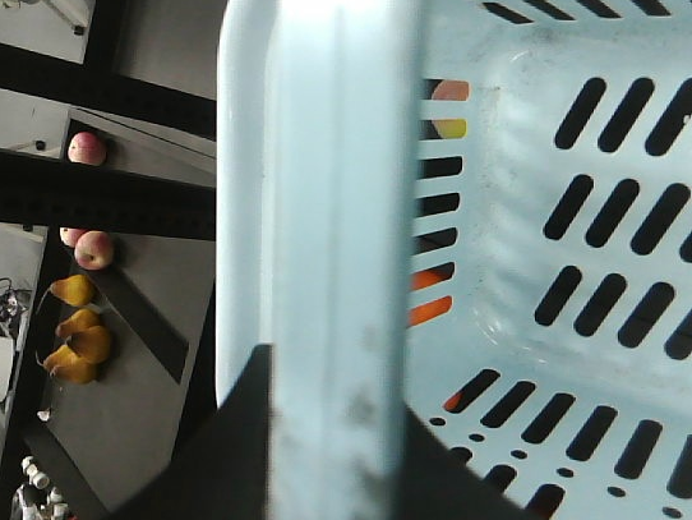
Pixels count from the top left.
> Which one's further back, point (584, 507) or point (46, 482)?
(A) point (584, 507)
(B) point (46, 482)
(B) point (46, 482)
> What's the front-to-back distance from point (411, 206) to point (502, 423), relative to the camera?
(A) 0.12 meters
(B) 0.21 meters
(B) 0.21 meters
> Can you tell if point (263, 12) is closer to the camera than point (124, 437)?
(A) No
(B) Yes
(B) Yes
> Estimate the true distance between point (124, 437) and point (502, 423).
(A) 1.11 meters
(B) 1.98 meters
(A) 1.11 meters
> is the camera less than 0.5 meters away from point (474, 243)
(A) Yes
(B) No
(A) Yes
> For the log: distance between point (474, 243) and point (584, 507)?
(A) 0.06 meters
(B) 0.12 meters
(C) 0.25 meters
(B) 0.12 meters
